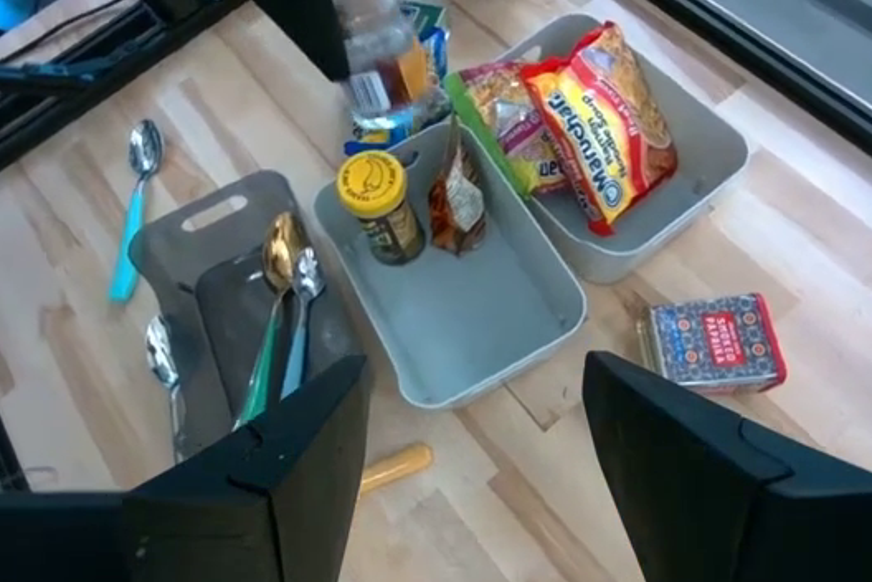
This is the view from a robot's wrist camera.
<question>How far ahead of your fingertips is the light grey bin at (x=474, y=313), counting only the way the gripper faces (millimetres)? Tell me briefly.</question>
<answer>About 313 mm, forward only.</answer>
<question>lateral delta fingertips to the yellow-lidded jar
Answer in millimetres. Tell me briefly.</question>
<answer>It's 56 mm to the left.</answer>
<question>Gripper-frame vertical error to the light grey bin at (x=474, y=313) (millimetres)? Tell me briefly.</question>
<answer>Move the gripper 119 mm down.</answer>
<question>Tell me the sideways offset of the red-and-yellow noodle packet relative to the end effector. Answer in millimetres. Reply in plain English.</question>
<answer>101 mm to the right to line up with the red-and-yellow noodle packet.</answer>
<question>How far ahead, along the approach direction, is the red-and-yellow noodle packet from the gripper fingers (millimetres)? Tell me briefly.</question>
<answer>Looks like 327 mm.</answer>
